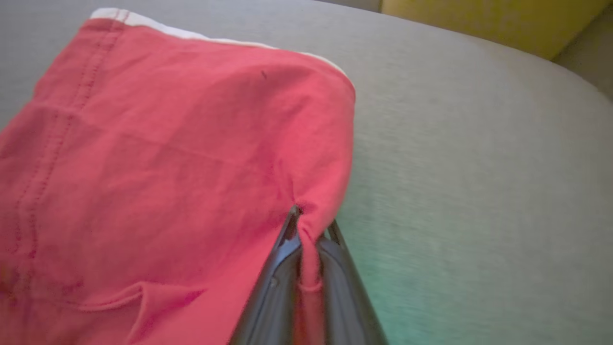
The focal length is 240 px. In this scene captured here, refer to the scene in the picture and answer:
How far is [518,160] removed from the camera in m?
0.181

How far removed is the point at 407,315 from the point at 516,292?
0.071 metres

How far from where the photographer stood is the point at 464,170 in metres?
0.169

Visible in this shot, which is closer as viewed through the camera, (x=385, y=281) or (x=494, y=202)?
(x=385, y=281)

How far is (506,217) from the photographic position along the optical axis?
0.512 ft

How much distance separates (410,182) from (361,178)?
0.111 feet

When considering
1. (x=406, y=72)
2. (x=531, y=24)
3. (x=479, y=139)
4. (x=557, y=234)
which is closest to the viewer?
(x=557, y=234)

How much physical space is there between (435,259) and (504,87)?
0.207m

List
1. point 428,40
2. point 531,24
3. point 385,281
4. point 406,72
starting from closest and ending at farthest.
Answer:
point 385,281, point 406,72, point 428,40, point 531,24

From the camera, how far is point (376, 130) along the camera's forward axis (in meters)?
0.176

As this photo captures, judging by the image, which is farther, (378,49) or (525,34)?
(525,34)

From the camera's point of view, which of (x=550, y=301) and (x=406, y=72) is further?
(x=406, y=72)

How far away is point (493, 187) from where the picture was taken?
0.165 meters

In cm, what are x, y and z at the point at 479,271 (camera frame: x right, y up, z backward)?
(10.3, -4.8, -13.8)

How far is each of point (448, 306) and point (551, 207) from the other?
11.8 centimetres

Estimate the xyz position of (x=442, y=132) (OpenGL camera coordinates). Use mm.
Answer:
(107, 47, -184)

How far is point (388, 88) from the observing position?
0.200m

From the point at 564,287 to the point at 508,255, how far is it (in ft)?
0.135

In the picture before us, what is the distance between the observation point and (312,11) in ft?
0.845

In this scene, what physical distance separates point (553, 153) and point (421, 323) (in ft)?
0.632

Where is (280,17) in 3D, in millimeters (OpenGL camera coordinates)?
(-27, 184, -243)

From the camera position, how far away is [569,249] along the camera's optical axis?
0.496 ft

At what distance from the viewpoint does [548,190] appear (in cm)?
17.1
